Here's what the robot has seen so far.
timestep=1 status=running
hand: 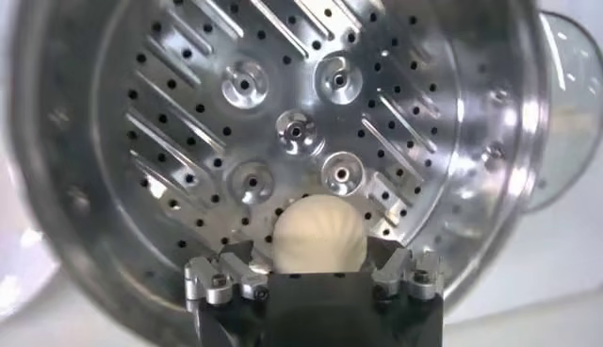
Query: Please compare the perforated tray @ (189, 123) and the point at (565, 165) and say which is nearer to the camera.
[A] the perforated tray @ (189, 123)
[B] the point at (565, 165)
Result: A
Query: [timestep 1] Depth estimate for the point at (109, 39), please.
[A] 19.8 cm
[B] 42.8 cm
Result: A
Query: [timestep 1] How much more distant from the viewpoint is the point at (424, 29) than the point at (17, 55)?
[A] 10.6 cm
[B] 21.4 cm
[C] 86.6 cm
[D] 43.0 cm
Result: A
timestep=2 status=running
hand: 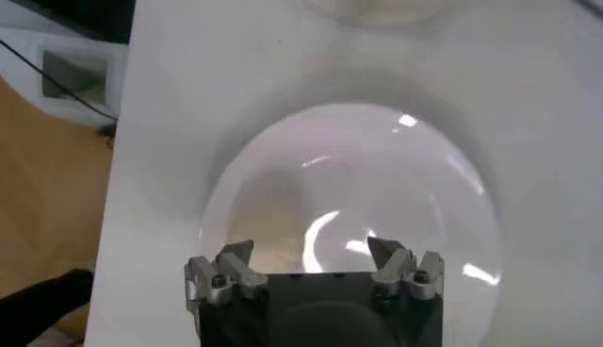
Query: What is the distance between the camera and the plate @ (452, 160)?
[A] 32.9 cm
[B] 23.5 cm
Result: A
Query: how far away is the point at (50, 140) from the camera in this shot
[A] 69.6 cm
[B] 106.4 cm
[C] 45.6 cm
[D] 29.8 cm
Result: B
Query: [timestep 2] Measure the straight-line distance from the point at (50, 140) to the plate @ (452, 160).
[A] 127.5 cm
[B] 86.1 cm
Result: A
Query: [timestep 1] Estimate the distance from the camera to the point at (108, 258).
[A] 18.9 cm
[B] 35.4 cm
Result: A
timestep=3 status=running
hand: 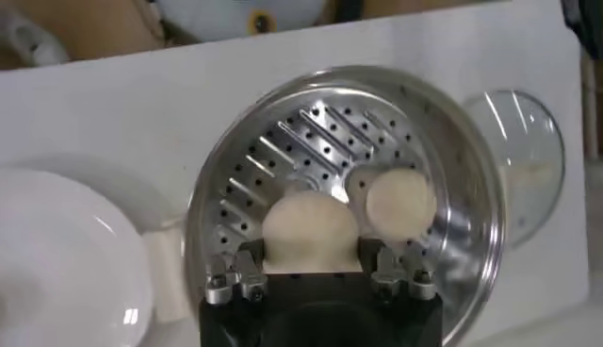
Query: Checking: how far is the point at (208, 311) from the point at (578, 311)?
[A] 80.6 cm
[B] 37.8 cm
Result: A
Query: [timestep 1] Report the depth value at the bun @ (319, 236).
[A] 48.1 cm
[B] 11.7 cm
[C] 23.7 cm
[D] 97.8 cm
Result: C
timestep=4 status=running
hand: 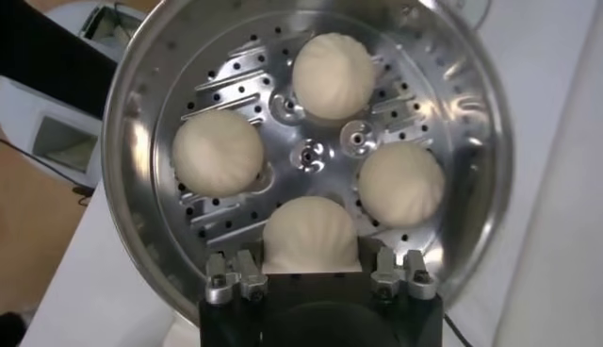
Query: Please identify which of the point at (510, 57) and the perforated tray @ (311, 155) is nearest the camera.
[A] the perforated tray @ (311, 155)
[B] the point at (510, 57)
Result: A
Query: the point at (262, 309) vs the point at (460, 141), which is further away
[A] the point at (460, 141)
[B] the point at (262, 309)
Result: A
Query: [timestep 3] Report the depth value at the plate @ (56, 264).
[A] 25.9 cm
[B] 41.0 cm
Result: B
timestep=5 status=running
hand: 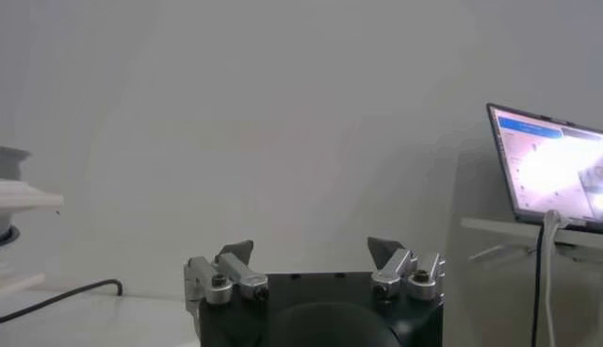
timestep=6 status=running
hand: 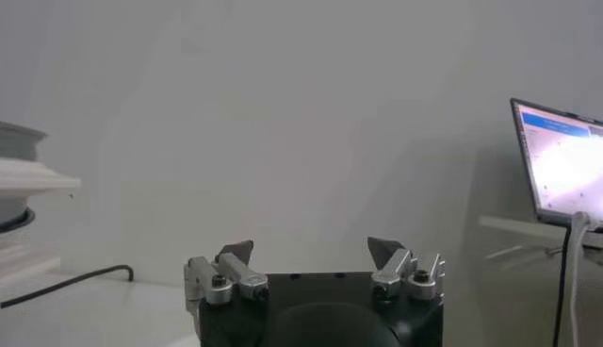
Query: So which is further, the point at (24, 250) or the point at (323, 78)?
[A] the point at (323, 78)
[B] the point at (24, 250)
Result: A
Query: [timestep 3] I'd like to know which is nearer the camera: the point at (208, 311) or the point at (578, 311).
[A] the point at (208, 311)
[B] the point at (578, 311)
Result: A
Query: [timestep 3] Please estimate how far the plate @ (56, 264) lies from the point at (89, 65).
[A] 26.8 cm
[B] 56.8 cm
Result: A
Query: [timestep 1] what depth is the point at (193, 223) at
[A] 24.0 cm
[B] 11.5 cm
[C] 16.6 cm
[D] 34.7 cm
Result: A
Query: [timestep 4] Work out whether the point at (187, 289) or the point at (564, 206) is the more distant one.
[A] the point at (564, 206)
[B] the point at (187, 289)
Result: A
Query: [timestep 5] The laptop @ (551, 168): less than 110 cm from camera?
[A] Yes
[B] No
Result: A
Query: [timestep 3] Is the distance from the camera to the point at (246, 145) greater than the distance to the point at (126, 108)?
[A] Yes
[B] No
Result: B
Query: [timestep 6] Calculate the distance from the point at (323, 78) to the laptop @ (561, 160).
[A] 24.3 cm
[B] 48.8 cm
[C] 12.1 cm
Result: B
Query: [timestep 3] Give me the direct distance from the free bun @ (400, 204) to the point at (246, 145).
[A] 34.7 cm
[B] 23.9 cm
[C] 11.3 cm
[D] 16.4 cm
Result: D
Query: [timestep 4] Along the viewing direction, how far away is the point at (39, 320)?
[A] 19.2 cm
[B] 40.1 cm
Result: B
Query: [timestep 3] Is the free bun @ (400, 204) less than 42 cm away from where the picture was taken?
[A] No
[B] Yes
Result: B
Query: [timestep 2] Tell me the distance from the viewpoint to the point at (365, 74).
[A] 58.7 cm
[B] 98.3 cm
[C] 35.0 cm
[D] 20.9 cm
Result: C
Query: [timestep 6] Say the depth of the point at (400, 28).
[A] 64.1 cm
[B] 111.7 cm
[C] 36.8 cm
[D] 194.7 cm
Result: A
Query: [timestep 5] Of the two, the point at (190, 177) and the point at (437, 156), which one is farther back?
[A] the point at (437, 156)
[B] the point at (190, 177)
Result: A
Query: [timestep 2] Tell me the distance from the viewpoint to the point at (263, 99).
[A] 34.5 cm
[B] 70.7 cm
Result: A
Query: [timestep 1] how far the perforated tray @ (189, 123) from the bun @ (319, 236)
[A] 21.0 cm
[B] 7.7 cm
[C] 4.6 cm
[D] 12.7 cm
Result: D
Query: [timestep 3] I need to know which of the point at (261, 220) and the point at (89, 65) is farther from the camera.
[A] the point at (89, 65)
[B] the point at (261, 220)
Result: A
